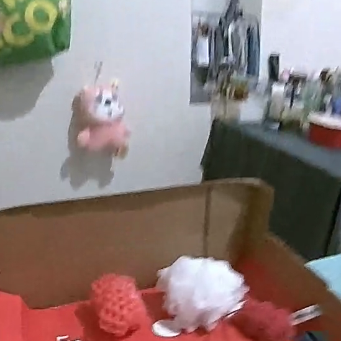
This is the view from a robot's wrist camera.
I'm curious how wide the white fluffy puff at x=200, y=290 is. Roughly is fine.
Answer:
0.09 m
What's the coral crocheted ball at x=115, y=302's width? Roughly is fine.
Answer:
0.05 m
